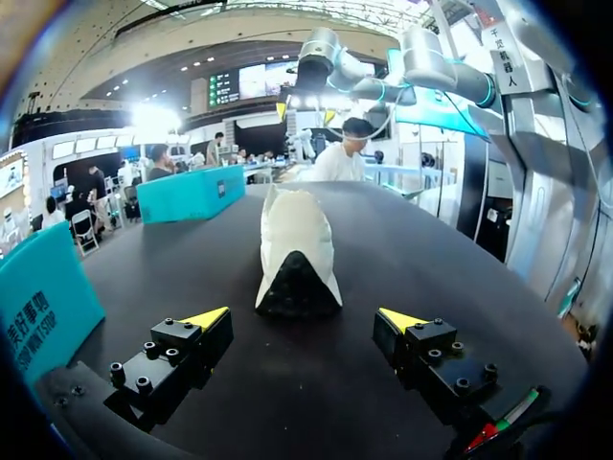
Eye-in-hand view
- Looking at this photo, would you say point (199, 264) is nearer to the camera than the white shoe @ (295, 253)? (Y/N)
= N
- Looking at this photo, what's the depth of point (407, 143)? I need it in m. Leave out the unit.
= 3.878
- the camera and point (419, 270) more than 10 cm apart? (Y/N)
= Y
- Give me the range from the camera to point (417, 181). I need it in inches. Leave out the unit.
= 131.8
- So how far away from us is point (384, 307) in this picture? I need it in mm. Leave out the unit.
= 203
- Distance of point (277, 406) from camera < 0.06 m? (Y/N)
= N
